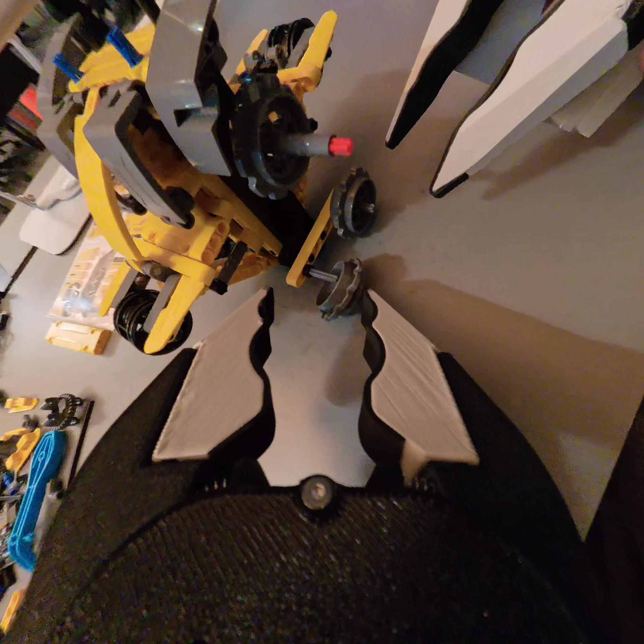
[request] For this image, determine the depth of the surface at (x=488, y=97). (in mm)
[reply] It's about 101 mm away.
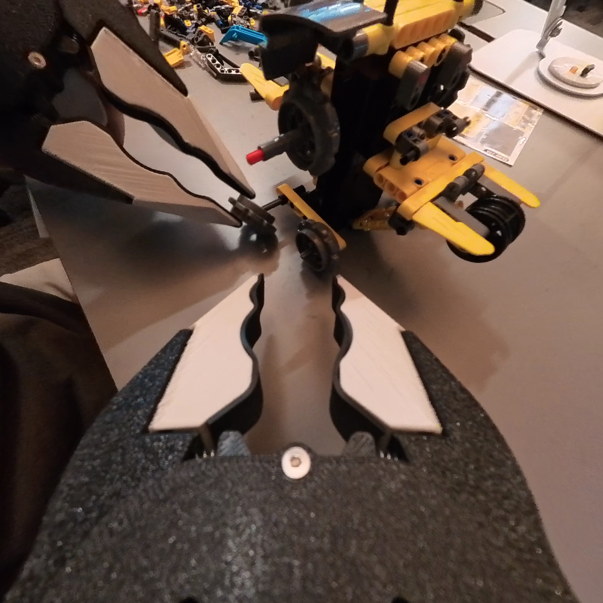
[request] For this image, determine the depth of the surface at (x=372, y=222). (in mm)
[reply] It's about 185 mm away.
